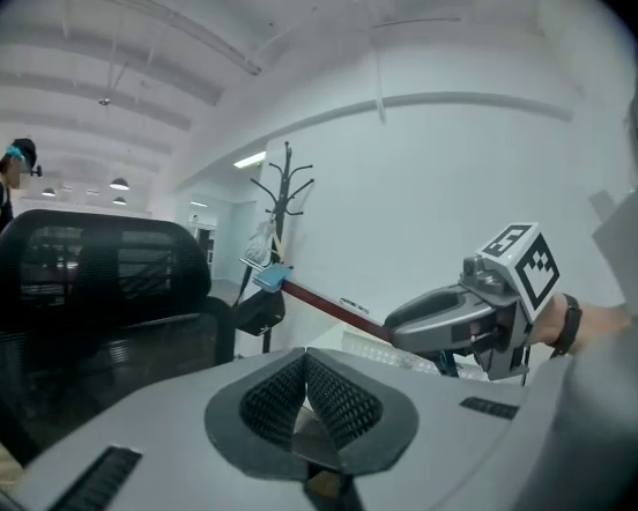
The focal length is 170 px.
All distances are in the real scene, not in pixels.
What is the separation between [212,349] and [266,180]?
1.343 m

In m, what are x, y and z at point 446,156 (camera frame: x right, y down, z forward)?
(0.666, -0.509, 0.736)

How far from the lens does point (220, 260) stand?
4050 mm

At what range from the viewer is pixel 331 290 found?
3.377 ft

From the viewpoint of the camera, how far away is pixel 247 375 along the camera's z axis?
67 mm

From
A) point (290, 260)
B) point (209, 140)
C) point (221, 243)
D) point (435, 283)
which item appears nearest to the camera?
point (435, 283)

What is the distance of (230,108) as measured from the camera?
5.930 feet

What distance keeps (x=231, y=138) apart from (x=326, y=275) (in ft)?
6.318

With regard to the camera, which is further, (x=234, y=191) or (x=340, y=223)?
(x=234, y=191)

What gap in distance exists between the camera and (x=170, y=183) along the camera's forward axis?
9.708 ft

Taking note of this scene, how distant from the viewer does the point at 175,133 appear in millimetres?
2607

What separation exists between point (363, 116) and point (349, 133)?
0.504 feet

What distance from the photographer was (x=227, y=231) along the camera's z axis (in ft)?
12.984

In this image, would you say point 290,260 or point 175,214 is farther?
point 175,214

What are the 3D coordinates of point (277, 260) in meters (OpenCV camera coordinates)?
(-0.219, 0.028, 0.915)

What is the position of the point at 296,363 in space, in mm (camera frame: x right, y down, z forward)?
(-13, 65, 93)

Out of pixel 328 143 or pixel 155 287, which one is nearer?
pixel 155 287

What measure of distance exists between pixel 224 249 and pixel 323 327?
3.822m

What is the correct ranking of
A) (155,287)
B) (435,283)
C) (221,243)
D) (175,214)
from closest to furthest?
(155,287)
(435,283)
(175,214)
(221,243)

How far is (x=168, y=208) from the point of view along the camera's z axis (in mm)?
3104

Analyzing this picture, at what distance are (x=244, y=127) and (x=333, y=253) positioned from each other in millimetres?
1711

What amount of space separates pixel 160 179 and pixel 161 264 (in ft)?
18.981

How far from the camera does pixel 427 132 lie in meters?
0.778
